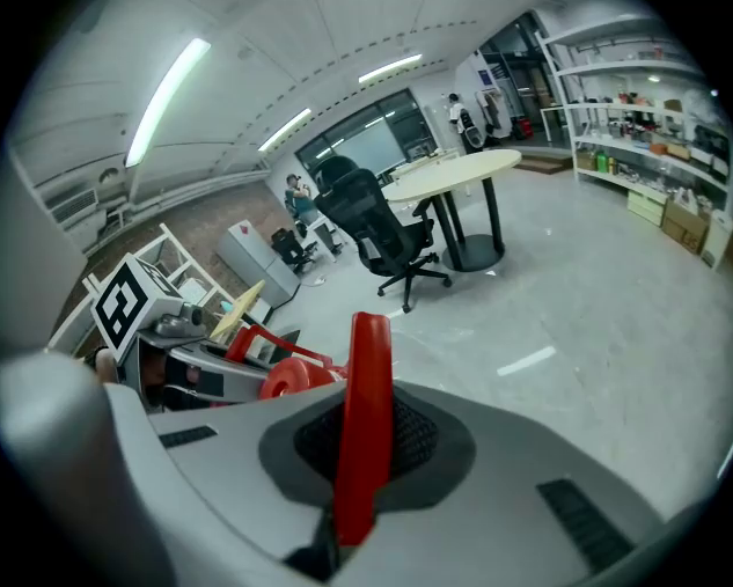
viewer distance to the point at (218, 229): 8.4 ft
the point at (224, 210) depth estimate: 9.1 ft
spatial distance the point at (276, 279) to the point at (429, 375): 9.0 ft
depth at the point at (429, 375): 3.0 ft
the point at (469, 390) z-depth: 2.4 ft
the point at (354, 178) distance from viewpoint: 2.6 ft
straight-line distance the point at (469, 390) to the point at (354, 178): 4.0 ft
